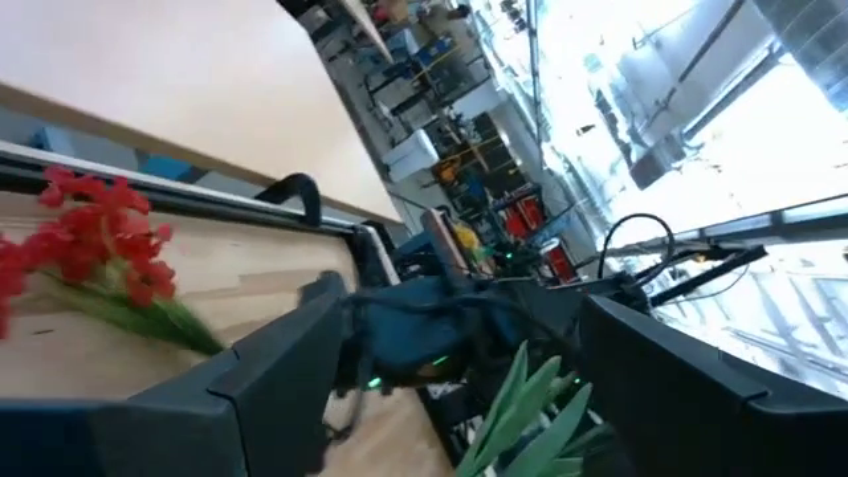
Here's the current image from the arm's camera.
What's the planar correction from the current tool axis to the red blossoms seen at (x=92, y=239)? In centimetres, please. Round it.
Left 26 cm / down 5 cm.
